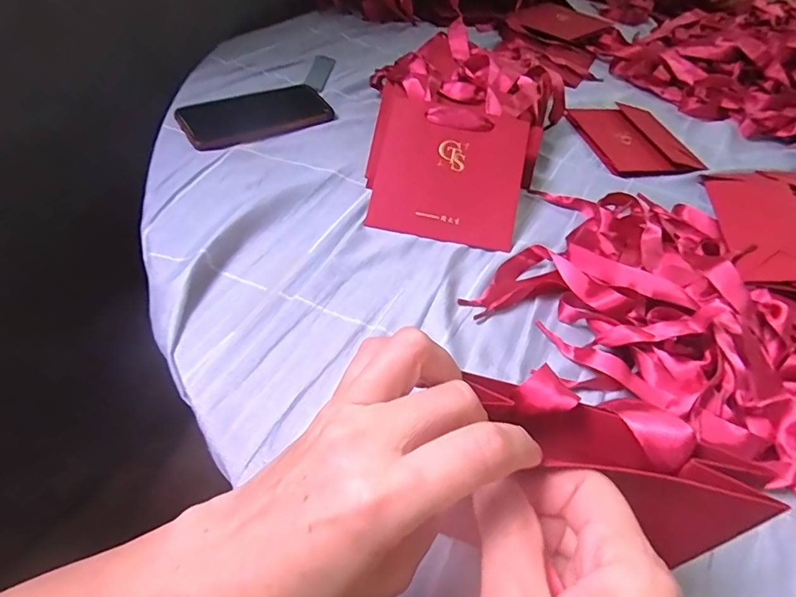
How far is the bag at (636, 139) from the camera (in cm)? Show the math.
Edges: (567, 110), (706, 168)
True size across the view: about 19.0 cm
Size in pixels = sqrt((706 - 567)^2 + (168 - 110)^2) = 151 px
Focal length: about 470 px
Distance = focal length * true size / size in pixels = 470 * 19.0 / 151 = 59.1 cm
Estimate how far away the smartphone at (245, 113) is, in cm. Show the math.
Edges: (183, 131), (327, 103)
True size across the view: about 16.6 cm
Size in pixels = sqrt((327 - 183)^2 + (131 - 103)^2) = 147 px
Distance = focal length * true size / size in pixels = 470 * 16.6 / 147 = 53.1 cm
